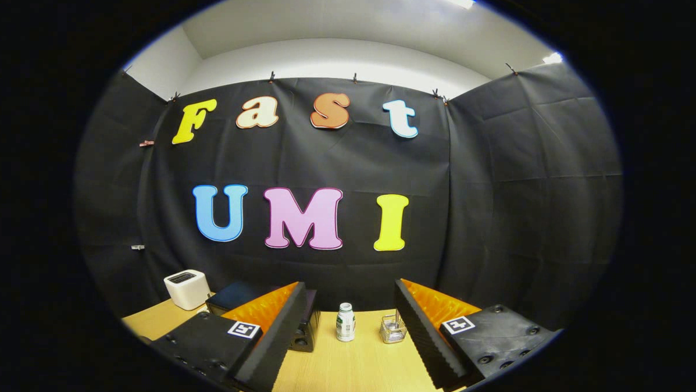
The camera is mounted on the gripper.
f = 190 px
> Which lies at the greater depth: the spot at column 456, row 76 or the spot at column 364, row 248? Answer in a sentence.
The farther one is the spot at column 456, row 76.
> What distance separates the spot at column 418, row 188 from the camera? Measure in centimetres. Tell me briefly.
Looks like 91.9 centimeters.
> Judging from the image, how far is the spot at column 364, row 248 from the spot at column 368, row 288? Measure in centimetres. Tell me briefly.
Straight line: 24.2 centimeters.
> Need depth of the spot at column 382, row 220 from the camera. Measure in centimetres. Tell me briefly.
87.7 centimeters.
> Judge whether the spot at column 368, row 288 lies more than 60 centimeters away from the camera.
Yes.
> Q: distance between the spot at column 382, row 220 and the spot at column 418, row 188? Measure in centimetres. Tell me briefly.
Around 26.2 centimeters.
